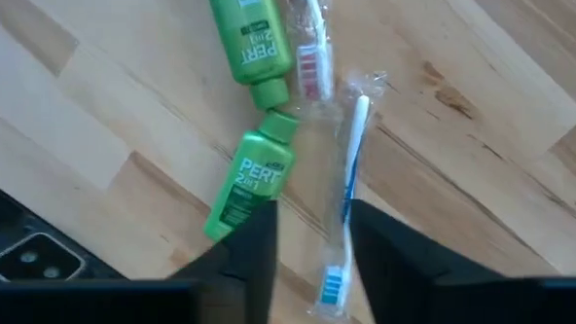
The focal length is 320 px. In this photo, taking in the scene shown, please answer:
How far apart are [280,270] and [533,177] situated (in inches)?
7.64

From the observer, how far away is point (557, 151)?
214 millimetres

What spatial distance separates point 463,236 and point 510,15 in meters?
0.152

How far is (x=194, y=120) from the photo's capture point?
21.9 cm

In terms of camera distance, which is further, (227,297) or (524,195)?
(524,195)

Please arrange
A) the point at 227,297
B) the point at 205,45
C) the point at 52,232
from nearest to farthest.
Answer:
the point at 227,297 < the point at 205,45 < the point at 52,232

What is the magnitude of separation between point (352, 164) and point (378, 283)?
13.8 cm

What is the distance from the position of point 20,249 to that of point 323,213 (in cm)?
21.2

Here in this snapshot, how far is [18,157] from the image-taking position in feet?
0.754

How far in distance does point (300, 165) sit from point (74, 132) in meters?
0.163

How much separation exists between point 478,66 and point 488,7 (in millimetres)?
36

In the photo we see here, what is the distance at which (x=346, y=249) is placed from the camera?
238 millimetres

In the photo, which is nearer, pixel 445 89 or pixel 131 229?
pixel 445 89

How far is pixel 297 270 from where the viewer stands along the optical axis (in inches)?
9.67

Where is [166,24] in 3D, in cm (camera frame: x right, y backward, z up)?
(-7.9, -20.4, 9.0)

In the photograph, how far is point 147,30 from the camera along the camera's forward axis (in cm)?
20.5

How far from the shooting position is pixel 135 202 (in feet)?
0.775

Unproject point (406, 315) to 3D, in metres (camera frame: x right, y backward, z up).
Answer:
(0.025, -0.067, -0.033)

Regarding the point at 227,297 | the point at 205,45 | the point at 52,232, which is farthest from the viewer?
the point at 52,232

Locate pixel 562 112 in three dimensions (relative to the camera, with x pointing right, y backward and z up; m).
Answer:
(0.182, -0.207, 0.033)

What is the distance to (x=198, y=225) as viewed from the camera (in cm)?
23.9

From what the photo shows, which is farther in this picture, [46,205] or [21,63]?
[46,205]

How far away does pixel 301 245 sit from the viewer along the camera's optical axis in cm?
24.0
